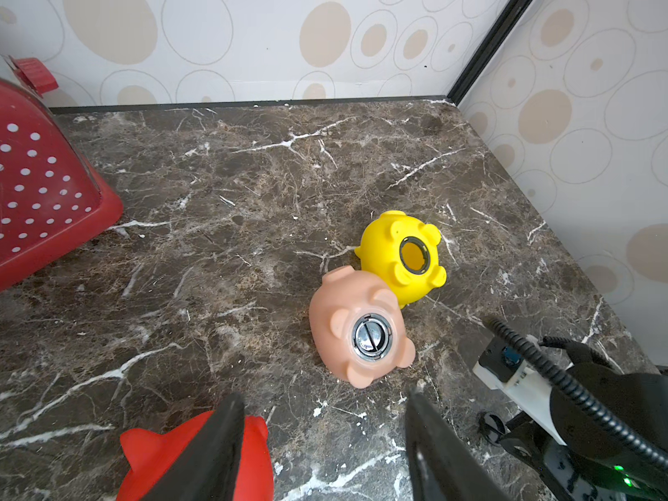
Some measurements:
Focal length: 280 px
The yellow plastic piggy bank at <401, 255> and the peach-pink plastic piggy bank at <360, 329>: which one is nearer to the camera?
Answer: the peach-pink plastic piggy bank
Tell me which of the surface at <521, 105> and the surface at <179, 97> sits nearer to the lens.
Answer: the surface at <179, 97>
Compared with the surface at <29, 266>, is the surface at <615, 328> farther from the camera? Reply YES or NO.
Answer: YES
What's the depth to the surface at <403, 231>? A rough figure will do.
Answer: roughly 14 in
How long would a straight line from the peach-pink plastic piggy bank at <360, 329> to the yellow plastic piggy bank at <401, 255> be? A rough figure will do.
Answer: roughly 4 in
